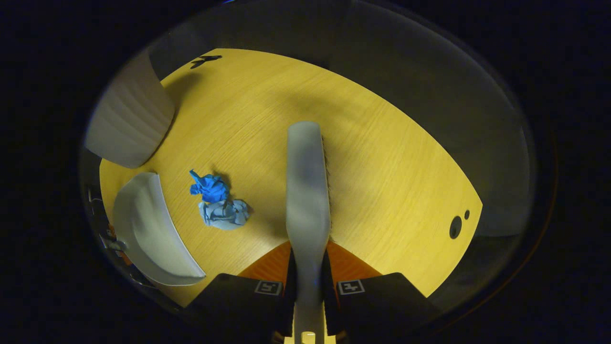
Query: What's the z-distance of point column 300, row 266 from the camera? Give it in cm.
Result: 9.9 cm
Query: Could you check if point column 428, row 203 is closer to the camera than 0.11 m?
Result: no
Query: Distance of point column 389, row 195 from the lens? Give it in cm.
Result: 20.1 cm
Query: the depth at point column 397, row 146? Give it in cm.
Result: 22.8 cm
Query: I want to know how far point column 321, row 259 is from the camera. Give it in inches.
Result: 4.1 in
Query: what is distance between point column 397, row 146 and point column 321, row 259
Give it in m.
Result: 0.233 m
